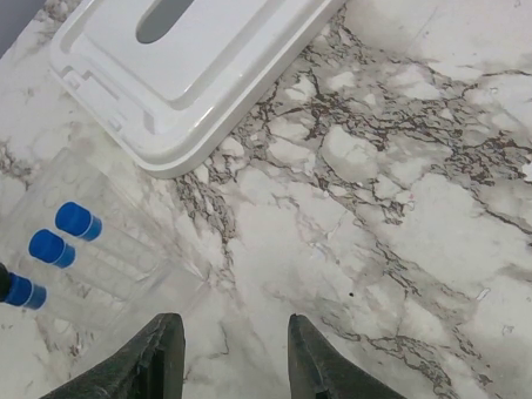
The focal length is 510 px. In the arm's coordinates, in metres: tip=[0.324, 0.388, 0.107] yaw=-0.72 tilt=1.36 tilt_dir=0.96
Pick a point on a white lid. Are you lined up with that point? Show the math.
White lid: at (167, 90)
Where the gripper would land if lowered straight down: (334, 387)
Error right in the picture ≈ -0.087 m
Error up in the picture ≈ 0.191 m
Picture right, in the arm's axes = (cos(yaw), sin(yaw)) = (cos(-0.72), sin(-0.72)) = (0.752, -0.659)
Picture up, in the arm's axes = (-sin(yaw), cos(yaw)) = (0.659, 0.752)
Move = error right * picture right + error up * picture up = -0.087 * (0.752, -0.659) + 0.191 * (0.659, 0.752) = (0.060, 0.201) m
New position = tip + move = (0.324, 0.388) + (0.060, 0.201) = (0.384, 0.589) m
Distance to move = sqrt(0.060^2 + 0.201^2) = 0.210 m
Lined up (within 0.02 m)? 0.210 >= 0.02, so no
